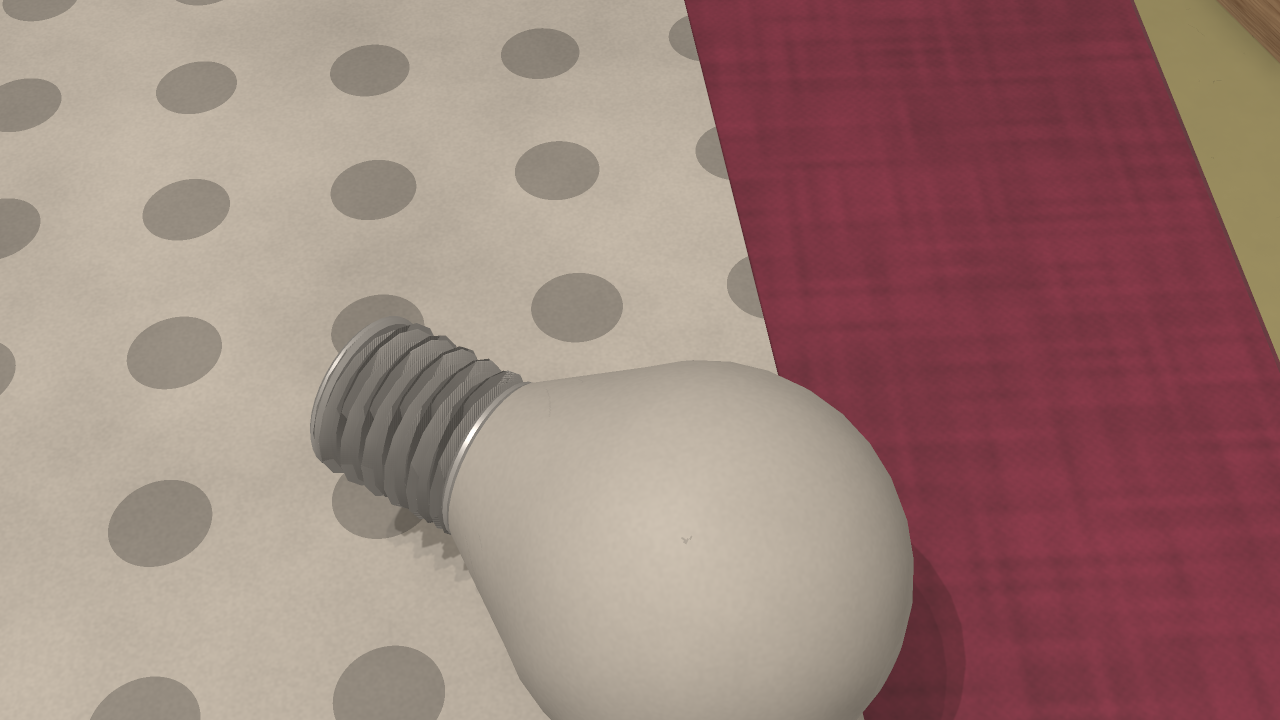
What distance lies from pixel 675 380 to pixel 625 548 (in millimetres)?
26

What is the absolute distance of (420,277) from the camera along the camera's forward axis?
0.272 meters

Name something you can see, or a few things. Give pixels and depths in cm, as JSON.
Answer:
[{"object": "bulb", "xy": [640, 525], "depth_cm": 17.3}]

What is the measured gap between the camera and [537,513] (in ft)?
0.599

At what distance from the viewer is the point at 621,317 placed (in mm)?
265

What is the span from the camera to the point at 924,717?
21.8cm

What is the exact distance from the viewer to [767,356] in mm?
259

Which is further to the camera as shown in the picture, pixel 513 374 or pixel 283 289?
pixel 283 289

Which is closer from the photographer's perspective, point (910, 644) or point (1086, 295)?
point (910, 644)

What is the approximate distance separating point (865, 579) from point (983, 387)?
3.46 inches

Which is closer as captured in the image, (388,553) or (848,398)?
(388,553)

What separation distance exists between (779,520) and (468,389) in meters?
0.055

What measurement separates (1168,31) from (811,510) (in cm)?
171.8

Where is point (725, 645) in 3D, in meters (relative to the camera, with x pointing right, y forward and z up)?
(0.010, 0.171, -0.034)

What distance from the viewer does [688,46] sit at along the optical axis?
31.3 centimetres

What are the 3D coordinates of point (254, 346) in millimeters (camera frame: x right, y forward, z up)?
(-70, 262, 2)

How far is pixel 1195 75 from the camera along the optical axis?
1.679 metres

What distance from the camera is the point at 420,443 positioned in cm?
20.2
